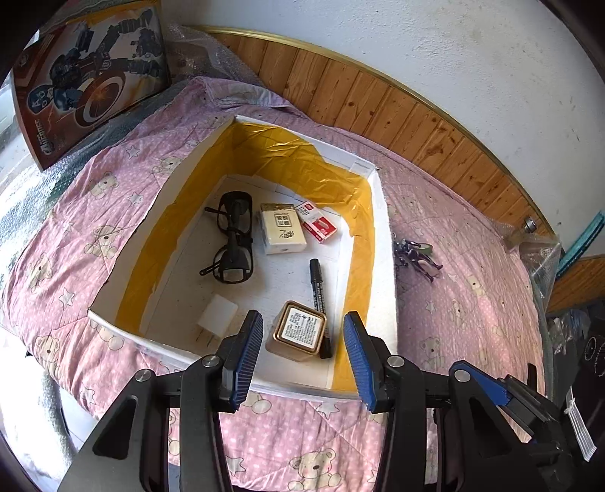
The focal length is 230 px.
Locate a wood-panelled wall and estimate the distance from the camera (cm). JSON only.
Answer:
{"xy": [416, 117], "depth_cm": 53.0}

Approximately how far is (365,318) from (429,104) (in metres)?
0.635

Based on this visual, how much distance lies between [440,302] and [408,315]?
9.8 cm

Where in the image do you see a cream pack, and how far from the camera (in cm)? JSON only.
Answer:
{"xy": [282, 227], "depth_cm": 31.4}

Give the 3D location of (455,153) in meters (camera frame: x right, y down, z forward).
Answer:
(0.486, -0.328, 0.565)

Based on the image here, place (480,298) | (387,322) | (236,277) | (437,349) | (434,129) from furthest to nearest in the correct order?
1. (434,129)
2. (480,298)
3. (437,349)
4. (236,277)
5. (387,322)

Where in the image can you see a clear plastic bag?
(537, 246)

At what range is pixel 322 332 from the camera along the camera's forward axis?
0.226 meters

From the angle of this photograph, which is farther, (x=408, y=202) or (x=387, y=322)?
(x=408, y=202)

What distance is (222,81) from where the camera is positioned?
1.509ft

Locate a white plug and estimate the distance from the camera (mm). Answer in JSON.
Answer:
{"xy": [217, 314], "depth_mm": 229}

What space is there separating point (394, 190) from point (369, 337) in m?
0.524

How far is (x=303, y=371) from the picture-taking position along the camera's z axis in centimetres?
24.4

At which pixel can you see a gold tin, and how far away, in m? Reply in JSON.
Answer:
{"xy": [299, 329], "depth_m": 0.220}

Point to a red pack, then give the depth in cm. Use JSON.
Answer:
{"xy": [316, 225], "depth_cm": 35.2}

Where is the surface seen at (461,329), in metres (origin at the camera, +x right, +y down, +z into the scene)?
(0.310, 0.141, 0.360)

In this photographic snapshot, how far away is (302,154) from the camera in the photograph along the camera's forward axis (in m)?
0.320

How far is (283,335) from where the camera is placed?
0.211m

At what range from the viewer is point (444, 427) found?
0.051 m

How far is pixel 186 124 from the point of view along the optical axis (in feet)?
1.356

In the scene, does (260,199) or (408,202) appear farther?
(408,202)

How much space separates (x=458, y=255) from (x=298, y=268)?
0.419m

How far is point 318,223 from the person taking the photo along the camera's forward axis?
35.5 centimetres
